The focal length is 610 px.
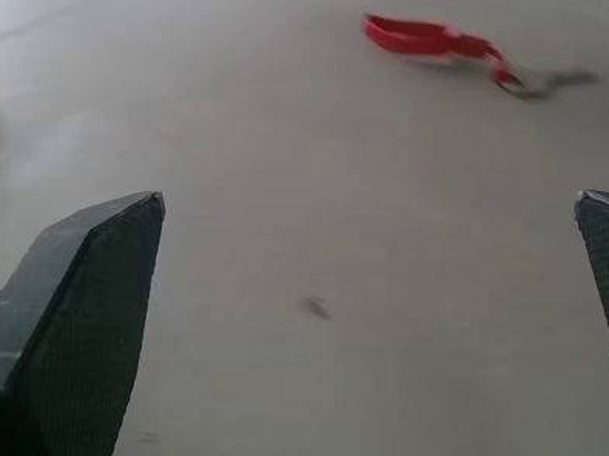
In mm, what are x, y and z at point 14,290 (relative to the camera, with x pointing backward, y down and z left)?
(-66, 7, 31)

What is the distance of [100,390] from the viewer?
0.07 m

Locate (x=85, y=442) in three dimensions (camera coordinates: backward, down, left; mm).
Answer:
(-71, 24, 25)

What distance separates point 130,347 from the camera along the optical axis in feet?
0.28

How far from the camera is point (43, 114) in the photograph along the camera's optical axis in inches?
9.66

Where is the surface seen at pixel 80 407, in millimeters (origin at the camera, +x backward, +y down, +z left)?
(-70, 20, 25)

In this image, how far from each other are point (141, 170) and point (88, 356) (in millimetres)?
155

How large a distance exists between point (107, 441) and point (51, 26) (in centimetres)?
28.6

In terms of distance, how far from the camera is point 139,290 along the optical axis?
3.55 inches

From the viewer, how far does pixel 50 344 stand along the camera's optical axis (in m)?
0.06

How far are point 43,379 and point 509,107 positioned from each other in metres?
0.23

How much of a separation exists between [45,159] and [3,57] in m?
0.09

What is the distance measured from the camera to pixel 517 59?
0.29 m

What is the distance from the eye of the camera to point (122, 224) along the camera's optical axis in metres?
0.08

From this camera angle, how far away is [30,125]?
23.9 centimetres

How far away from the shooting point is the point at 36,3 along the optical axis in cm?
33.1
